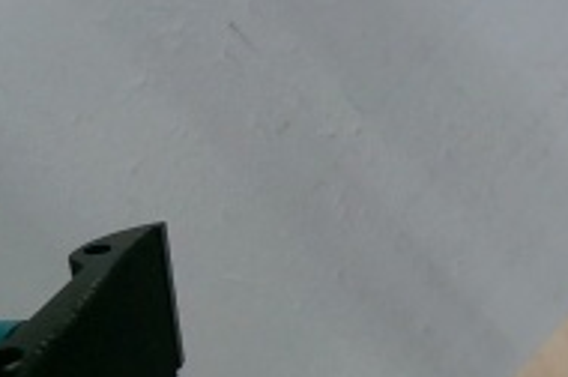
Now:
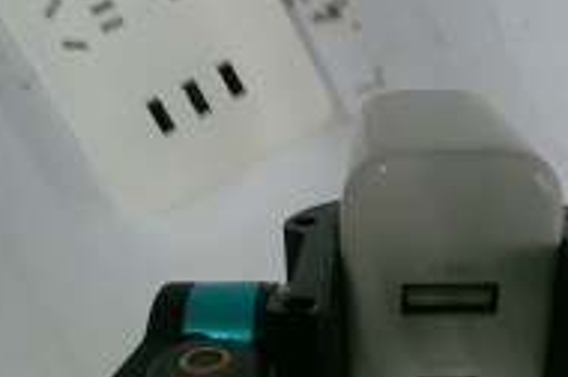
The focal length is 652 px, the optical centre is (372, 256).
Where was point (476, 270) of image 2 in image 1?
out of view
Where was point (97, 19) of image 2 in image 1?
out of view
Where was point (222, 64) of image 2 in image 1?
out of view
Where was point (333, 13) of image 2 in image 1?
out of view
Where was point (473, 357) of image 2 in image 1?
out of view
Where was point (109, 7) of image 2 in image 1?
out of view
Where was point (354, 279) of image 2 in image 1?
moved
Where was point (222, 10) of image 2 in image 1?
out of view
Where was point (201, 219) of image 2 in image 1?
out of view
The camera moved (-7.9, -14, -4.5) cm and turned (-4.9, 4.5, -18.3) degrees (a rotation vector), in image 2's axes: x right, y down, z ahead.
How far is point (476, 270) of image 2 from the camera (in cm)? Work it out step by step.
Match in image 1: out of view, so can't triangulate
Estimated depth ≈ 9.6 cm
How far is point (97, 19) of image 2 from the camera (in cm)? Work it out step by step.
Match in image 1: out of view, so can't triangulate
Estimated depth ≈ 22.0 cm
